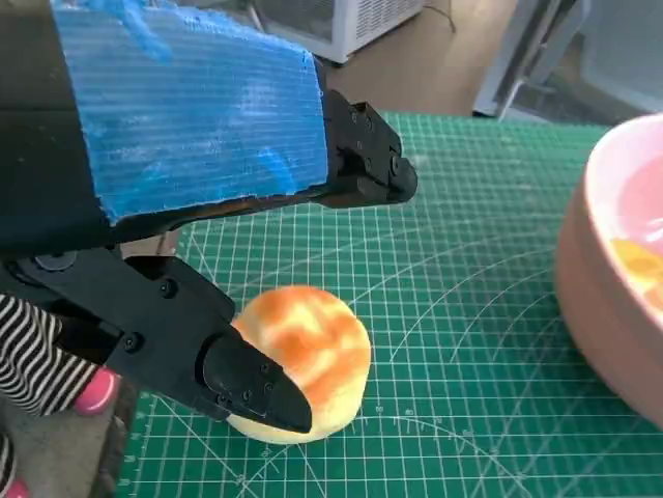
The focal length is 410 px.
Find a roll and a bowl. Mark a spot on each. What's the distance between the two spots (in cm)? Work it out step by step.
Roll: at (301, 358), depth ≈ 16.6 cm
Bowl: at (611, 281), depth ≈ 16.9 cm
Gap in the image plane ≈ 13.3 cm
Depth gap = 16.9 - 16.6 = 0.3 cm
Straight-line distance = √(gap in the image plane² + depth gap²) = √(13.3² + 0.3²) = 13.3 cm
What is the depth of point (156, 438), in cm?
19.6
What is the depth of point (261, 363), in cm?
10.0
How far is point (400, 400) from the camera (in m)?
0.218
